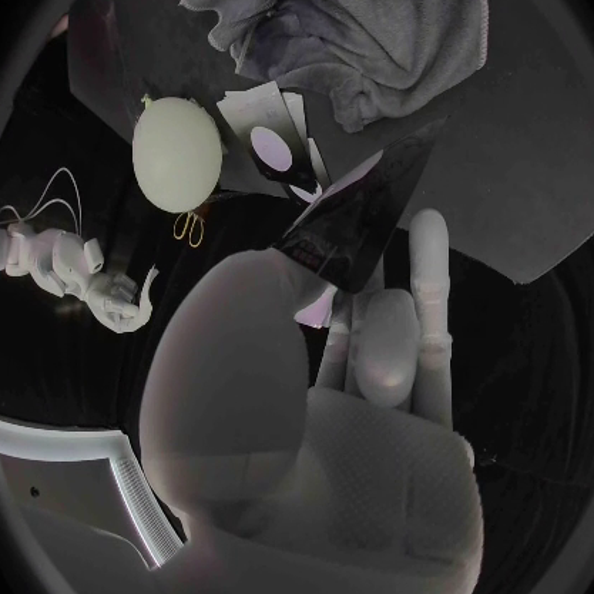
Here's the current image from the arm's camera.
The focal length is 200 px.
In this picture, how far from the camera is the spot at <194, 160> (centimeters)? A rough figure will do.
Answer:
Estimated at 26 centimeters.
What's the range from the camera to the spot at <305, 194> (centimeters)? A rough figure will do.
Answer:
It's 38 centimeters away.
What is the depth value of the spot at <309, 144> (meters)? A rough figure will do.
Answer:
Estimated at 0.26 meters.
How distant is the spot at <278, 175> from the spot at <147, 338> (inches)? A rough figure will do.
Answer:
Close to 49 inches.
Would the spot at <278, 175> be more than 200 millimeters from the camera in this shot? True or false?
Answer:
true
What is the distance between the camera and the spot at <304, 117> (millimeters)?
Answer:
222 millimeters or so.
